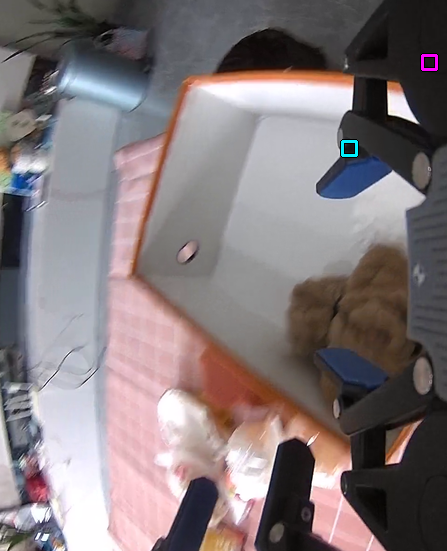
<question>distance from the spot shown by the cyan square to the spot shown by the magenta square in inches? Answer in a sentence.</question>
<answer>The 3D distance between the spot shown by the cyan square and the spot shown by the magenta square comes to 2.0 inches.</answer>
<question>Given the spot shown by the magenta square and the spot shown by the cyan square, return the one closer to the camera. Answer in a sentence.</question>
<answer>In this photo, of the spot shown by the magenta square and the spot shown by the cyan square, the one closer to the camera is the spot shown by the magenta square.</answer>
